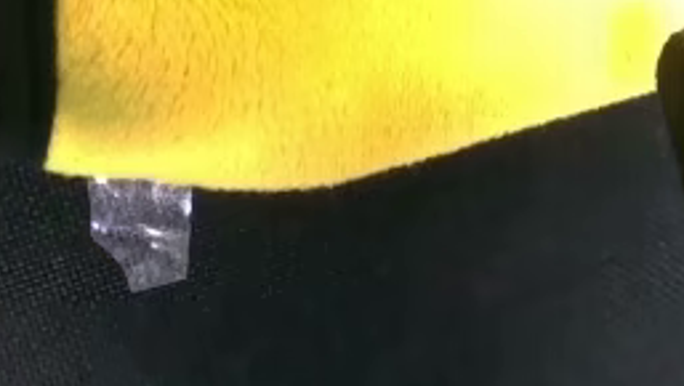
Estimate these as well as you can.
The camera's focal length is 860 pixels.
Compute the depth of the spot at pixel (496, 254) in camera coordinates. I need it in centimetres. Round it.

Its depth is about 17 centimetres.

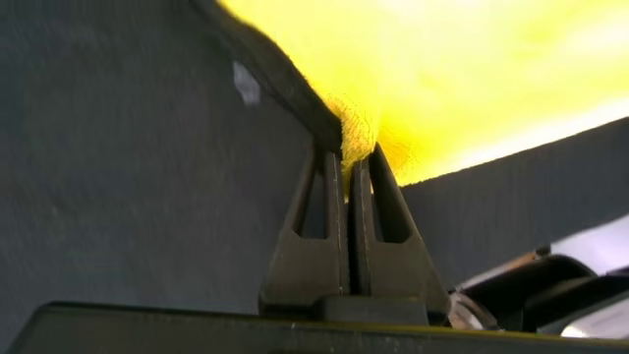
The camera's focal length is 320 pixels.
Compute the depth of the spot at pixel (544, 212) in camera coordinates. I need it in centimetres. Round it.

Its depth is about 29 centimetres.

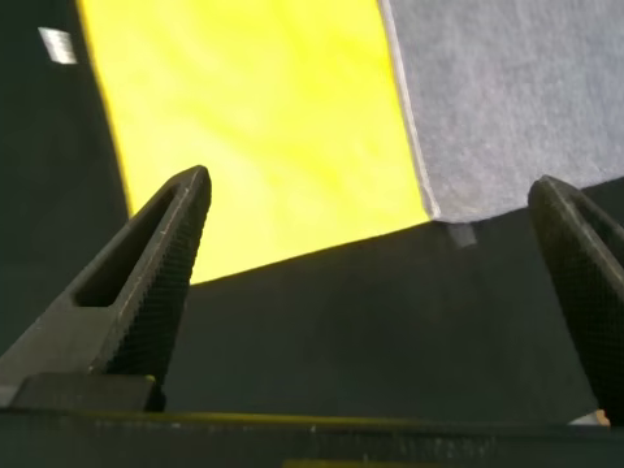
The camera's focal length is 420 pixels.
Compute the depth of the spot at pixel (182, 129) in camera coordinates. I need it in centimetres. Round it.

Its depth is about 32 centimetres.

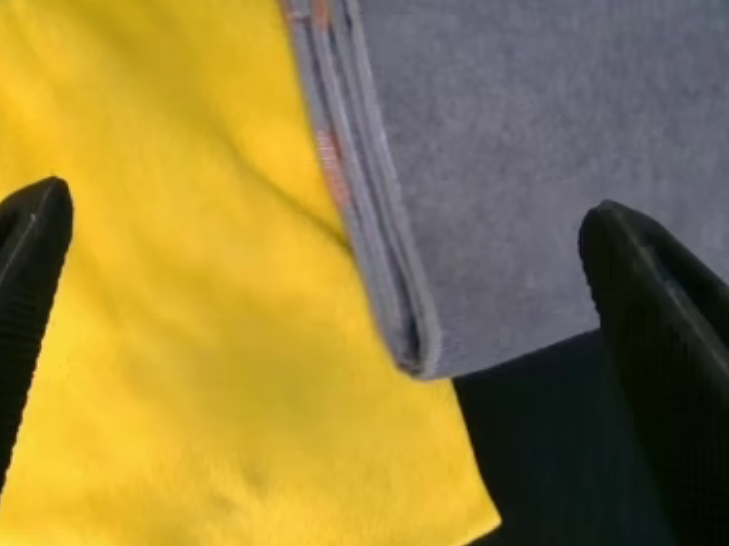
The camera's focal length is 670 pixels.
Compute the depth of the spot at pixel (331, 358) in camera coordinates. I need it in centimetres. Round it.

Its depth is about 28 centimetres.

